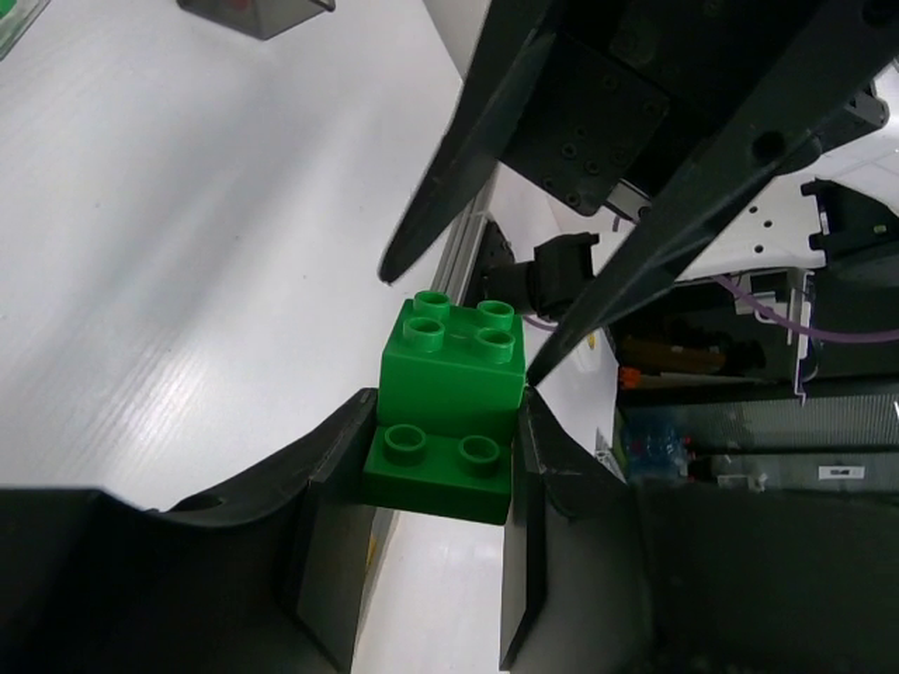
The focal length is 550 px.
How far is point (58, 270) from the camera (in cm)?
26.4
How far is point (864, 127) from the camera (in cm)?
26.0
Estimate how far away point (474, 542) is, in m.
0.577
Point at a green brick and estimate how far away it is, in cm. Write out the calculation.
Pixel: (457, 478)
Edges: (432, 513), (444, 436)
Apparent span = sqrt((444 - 432)^2 + (513 - 436)^2) = 78 px
Actual span: about 1.7 cm
Depth = focal length * actual span / apparent span = 550 * 1.7 / 78 = 12.0 cm
